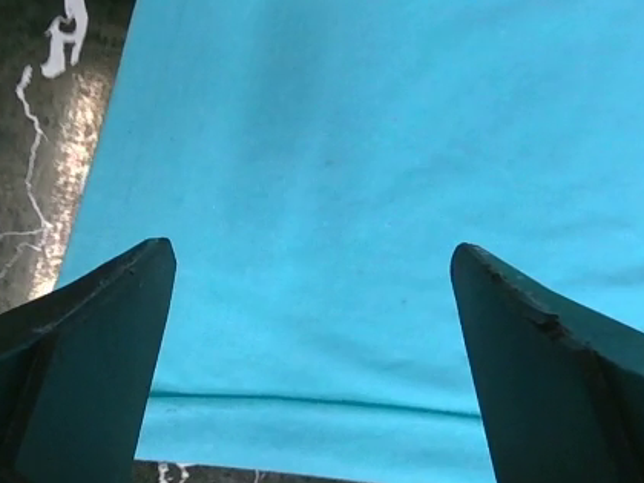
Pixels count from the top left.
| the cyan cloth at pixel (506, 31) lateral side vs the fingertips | right |
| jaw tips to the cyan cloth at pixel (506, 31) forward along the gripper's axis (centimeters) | 13.2 |
